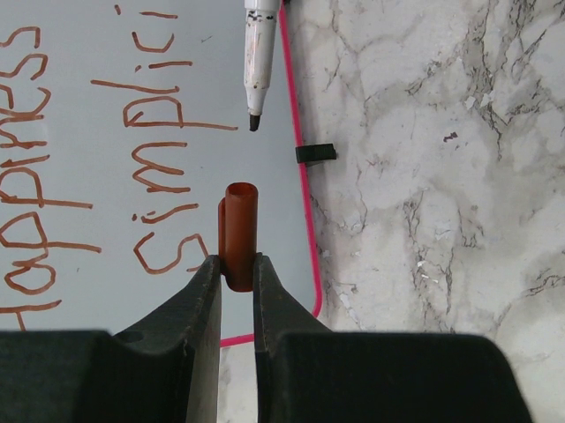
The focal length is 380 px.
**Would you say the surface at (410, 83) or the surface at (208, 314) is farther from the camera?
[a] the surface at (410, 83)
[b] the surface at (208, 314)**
a

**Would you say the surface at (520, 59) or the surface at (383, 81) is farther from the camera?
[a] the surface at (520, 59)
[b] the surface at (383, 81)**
b

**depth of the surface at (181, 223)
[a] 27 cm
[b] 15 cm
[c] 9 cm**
a

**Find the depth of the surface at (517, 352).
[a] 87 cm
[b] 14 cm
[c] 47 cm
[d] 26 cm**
d

